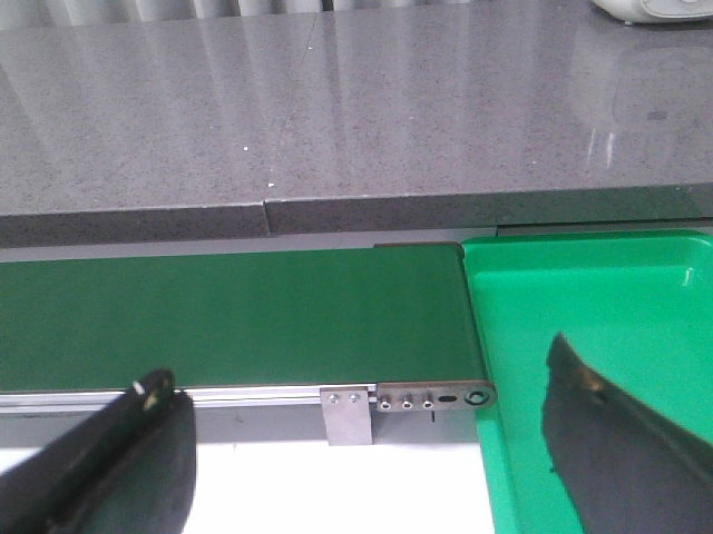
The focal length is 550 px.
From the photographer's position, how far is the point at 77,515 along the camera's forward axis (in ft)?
0.245

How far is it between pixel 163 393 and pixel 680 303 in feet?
1.738

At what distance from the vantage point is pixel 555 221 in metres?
0.522

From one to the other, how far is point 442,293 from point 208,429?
8.55 inches

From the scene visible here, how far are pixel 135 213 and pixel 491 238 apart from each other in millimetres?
348

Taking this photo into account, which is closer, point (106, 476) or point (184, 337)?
point (106, 476)

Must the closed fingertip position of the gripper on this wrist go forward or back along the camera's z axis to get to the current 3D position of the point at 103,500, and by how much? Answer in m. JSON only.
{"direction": "back", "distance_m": 0.034}

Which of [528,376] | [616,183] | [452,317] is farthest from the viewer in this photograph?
[616,183]

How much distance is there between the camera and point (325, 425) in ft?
1.327

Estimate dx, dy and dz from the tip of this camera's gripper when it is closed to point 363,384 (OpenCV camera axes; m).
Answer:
(0.005, 0.058, 0.262)

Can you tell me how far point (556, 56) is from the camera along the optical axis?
76.2 cm

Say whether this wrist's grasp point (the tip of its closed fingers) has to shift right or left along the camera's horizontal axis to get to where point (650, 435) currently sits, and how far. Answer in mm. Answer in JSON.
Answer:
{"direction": "right", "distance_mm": 41}

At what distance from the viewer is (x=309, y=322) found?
427 millimetres

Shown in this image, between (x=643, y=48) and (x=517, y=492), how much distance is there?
655 millimetres

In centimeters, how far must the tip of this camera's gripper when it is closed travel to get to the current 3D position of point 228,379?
29.3

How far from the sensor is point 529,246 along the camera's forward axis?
541 mm

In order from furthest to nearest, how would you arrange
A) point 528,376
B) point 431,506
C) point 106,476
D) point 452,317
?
1. point 528,376
2. point 452,317
3. point 431,506
4. point 106,476

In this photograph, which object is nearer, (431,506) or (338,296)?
(431,506)

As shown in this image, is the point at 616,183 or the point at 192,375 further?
the point at 616,183

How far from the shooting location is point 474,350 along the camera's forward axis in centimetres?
39.5

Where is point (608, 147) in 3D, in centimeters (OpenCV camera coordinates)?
(25.7, -10.7, 55.6)

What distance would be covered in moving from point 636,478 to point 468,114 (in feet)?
1.958

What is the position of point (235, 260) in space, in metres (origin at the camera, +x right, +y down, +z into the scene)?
(-0.104, 0.006, 0.488)

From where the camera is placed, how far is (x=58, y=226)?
1.760ft

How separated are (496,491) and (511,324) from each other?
18.0 centimetres

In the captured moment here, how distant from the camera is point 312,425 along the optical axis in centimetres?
43.7

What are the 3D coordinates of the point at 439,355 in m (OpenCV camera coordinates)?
(0.062, 0.073, 0.394)
